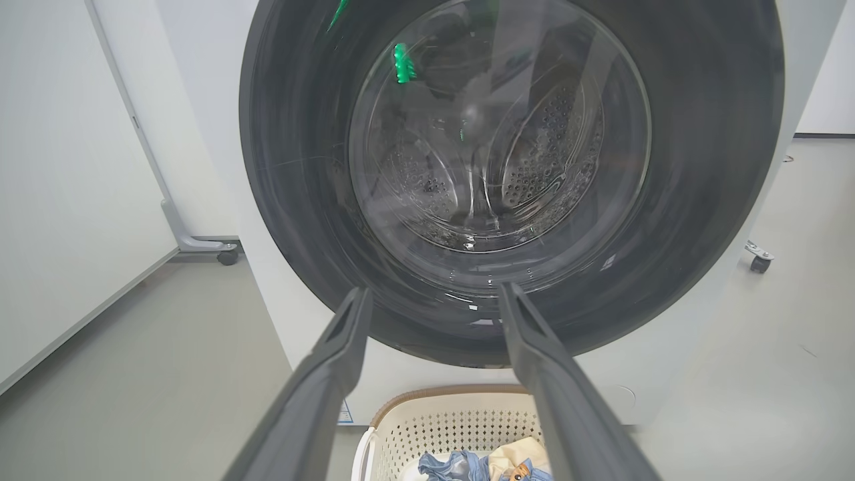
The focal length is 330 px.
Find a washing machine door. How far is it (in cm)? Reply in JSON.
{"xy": [701, 166], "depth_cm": 28.2}
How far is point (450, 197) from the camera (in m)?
0.38
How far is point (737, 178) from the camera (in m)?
0.28
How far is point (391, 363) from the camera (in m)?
0.46
